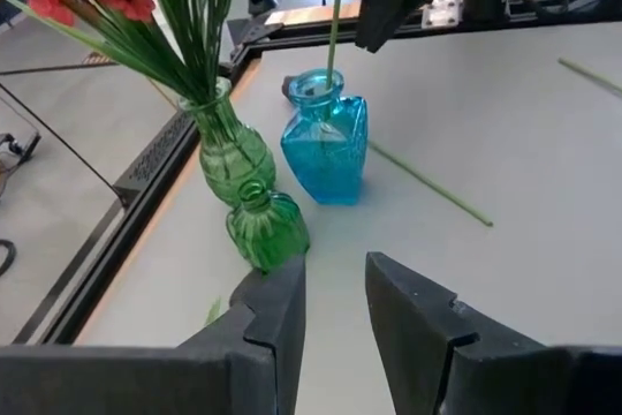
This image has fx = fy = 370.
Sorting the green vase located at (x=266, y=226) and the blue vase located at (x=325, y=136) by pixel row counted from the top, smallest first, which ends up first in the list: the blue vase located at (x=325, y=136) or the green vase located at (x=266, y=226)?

the blue vase

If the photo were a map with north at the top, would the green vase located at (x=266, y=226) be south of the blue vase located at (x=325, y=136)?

yes

